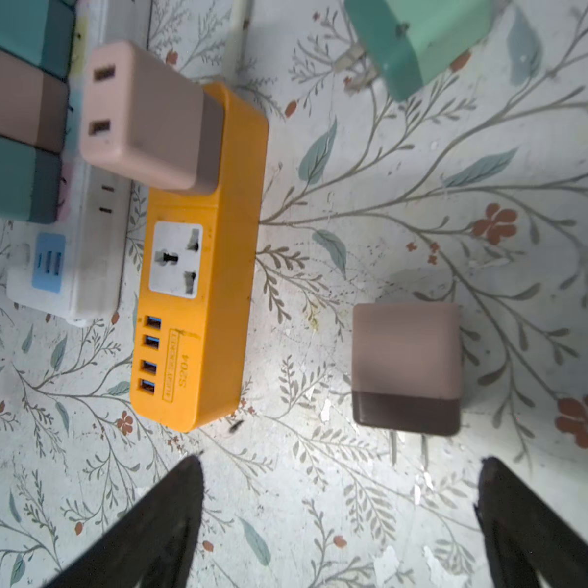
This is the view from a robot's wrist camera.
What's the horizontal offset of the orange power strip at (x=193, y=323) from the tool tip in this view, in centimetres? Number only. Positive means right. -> -7.4
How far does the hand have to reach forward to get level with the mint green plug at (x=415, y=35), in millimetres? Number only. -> 89
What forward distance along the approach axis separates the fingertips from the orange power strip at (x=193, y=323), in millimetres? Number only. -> 73
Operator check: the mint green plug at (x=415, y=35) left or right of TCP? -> right
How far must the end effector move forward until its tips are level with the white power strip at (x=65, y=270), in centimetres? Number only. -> 12.3
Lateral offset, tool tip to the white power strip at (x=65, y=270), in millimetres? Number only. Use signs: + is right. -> -172
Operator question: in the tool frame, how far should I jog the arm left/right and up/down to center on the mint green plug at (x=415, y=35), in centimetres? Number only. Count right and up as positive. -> (2.6, 11.2)
